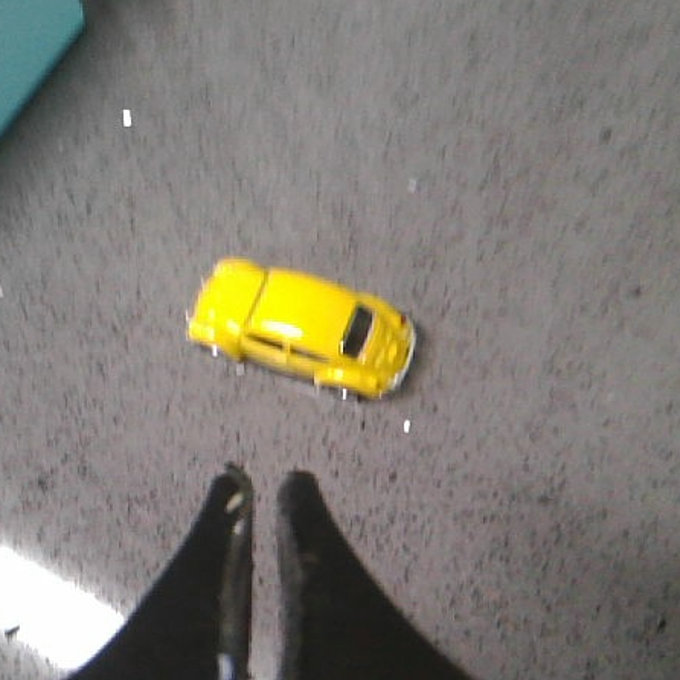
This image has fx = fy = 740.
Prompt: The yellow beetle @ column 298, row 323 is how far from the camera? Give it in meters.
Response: The yellow beetle @ column 298, row 323 sits about 0.333 m away.

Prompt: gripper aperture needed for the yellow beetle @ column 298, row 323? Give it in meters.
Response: About 0.046 m across.

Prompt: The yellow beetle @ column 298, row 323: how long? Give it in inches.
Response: Approximately 4.1 in.

